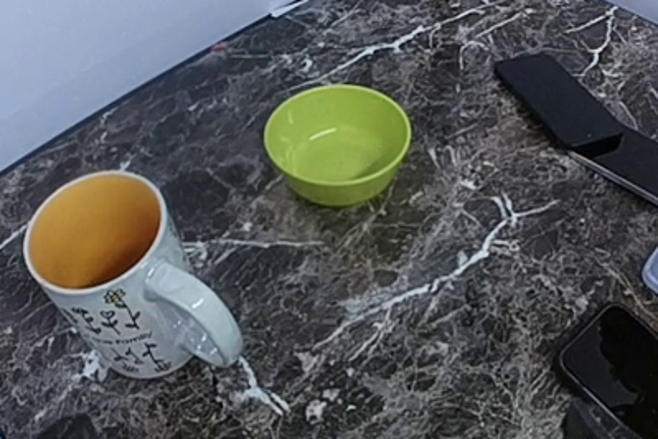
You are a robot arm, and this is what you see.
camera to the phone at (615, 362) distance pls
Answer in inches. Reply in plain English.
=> The z-distance from the camera to the phone at (615, 362) is 12.6 inches.
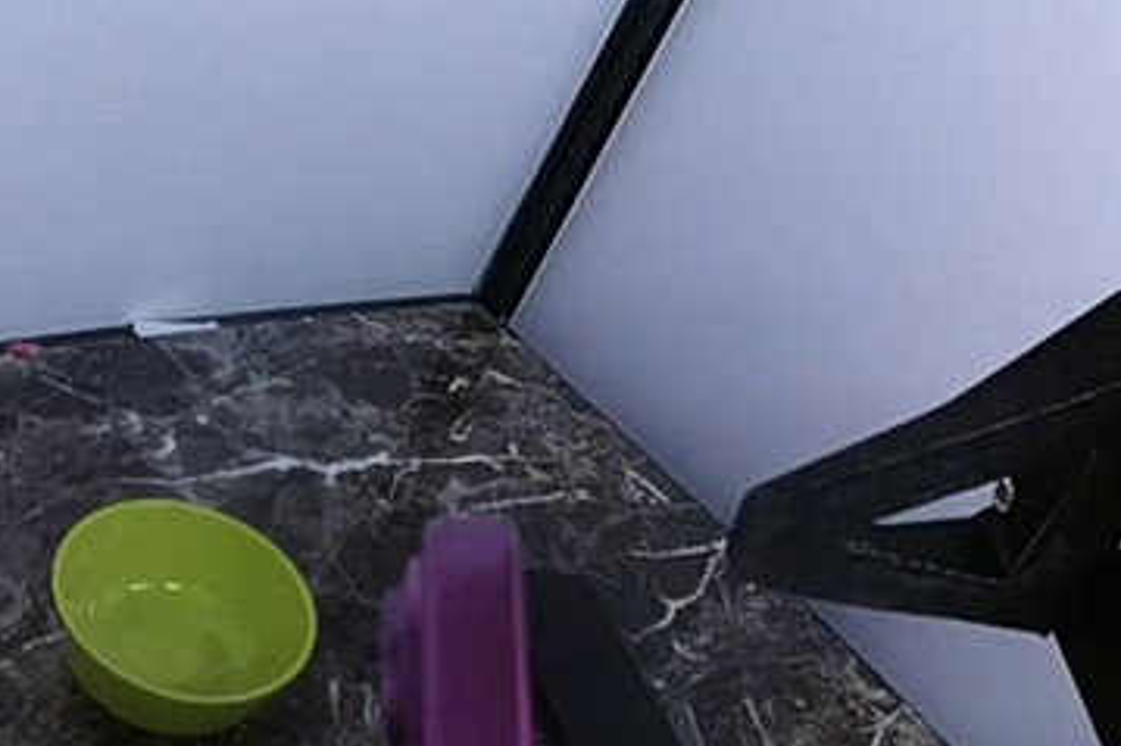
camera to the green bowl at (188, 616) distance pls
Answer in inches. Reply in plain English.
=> The z-distance from the camera to the green bowl at (188, 616) is 18.6 inches.
